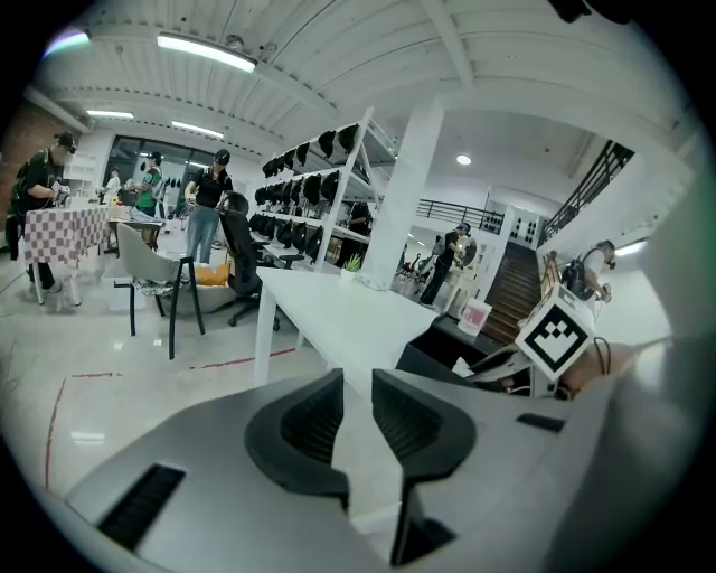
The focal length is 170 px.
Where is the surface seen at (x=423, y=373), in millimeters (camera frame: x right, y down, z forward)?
(98, 131, 229)

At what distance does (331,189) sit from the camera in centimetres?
108.8

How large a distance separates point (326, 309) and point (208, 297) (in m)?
1.40

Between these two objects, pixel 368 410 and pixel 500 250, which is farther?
pixel 500 250

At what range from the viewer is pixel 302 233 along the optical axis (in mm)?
1296

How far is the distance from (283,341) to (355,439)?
947mm

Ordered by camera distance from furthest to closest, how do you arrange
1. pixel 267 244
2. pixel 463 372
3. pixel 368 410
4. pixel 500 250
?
pixel 500 250 > pixel 267 244 > pixel 368 410 > pixel 463 372

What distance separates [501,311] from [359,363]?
4013 millimetres

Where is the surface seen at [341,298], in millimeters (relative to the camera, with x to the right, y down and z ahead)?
(-53, 39, 550)

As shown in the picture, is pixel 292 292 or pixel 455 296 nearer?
pixel 292 292

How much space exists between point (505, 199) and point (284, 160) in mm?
7722

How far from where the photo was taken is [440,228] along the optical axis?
626.7 centimetres

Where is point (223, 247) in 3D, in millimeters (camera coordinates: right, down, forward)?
(-3451, -988, 3608)

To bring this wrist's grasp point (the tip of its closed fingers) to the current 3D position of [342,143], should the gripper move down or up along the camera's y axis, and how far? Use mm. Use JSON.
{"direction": "up", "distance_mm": 1093}

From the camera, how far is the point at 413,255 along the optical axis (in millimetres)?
7115

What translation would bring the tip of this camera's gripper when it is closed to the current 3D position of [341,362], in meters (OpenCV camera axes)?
(-0.035, 0.074, 0.159)

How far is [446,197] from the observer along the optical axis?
6.16m

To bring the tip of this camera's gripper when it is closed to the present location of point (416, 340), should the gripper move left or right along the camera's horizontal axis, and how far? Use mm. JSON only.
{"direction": "right", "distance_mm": 96}

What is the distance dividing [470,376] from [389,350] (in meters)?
0.16

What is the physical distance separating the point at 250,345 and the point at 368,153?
2078 mm

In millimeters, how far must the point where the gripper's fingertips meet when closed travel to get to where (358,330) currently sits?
269

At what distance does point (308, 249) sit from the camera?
116.5cm

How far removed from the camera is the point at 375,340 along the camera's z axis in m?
0.35

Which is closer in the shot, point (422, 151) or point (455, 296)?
point (422, 151)

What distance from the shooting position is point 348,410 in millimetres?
947

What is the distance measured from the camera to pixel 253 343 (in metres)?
1.20

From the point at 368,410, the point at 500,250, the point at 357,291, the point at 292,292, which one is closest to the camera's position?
the point at 292,292
